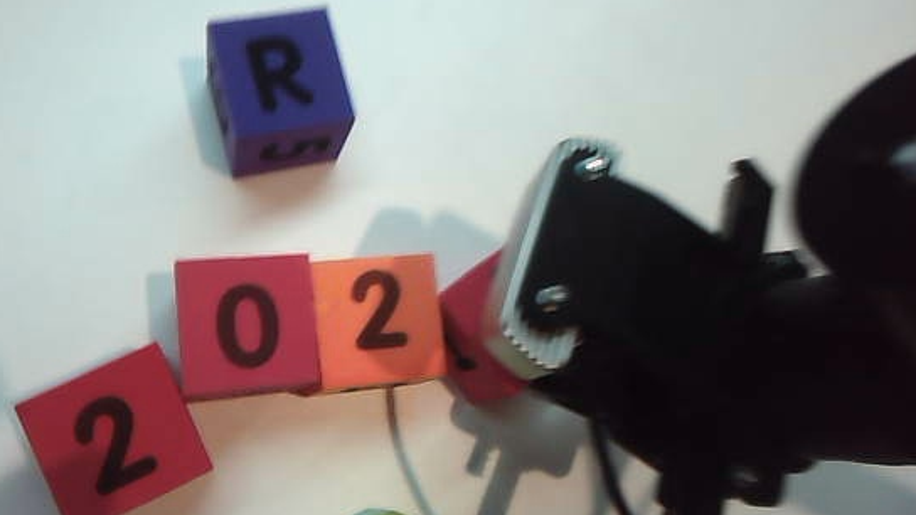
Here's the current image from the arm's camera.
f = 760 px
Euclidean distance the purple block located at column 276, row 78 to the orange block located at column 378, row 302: 100 millimeters
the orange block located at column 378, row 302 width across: 49 millimeters
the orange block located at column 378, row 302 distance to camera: 301 millimeters
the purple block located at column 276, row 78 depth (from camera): 310 millimeters
